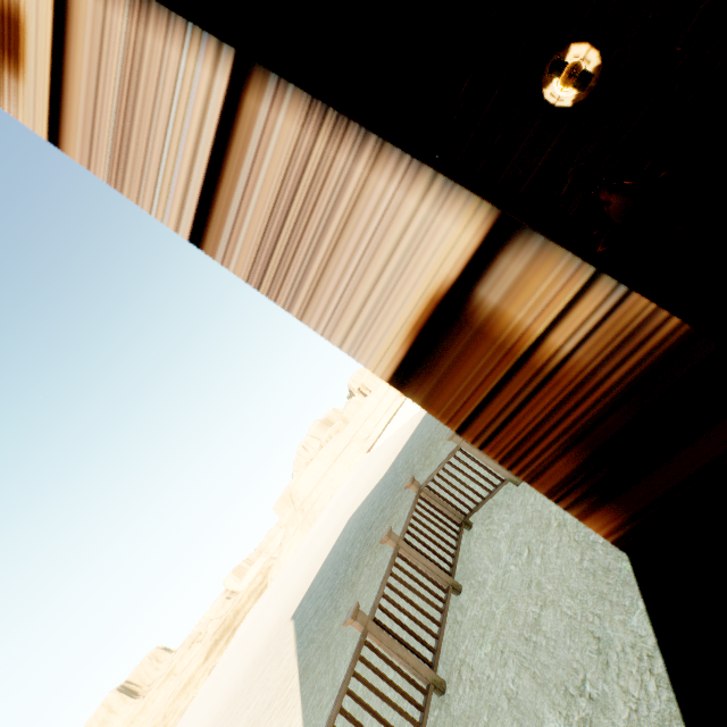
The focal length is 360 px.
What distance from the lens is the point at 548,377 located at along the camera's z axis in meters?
0.34

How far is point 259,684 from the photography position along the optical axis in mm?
12461

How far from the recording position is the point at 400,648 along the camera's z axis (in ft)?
10.8

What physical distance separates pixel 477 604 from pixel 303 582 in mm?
22033

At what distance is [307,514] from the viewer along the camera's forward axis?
78250mm

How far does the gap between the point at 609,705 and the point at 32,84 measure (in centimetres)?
308

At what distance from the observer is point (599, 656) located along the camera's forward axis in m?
2.12

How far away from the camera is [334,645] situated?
7219mm

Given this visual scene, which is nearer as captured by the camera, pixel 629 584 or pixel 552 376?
pixel 552 376

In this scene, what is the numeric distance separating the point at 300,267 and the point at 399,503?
11159 mm

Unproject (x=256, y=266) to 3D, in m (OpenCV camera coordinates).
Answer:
(-0.12, -0.11, 0.41)

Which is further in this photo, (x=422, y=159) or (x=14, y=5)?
(x=422, y=159)

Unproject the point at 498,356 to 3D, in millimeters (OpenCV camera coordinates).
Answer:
(128, -7, 346)

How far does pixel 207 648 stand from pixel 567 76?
332 feet

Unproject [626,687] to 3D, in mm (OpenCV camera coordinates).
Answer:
(1356, 1672, 1874)

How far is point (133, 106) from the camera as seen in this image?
1.33 feet

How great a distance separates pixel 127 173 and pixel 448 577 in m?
4.68

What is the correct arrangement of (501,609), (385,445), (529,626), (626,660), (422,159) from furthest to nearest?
(385,445) → (422,159) → (501,609) → (529,626) → (626,660)

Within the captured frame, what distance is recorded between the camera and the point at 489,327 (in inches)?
13.4

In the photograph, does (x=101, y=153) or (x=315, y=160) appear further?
(x=101, y=153)

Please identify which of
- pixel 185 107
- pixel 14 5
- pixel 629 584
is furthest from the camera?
pixel 629 584

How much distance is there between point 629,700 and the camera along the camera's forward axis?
1822 millimetres

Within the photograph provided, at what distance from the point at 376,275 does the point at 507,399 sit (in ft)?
0.58
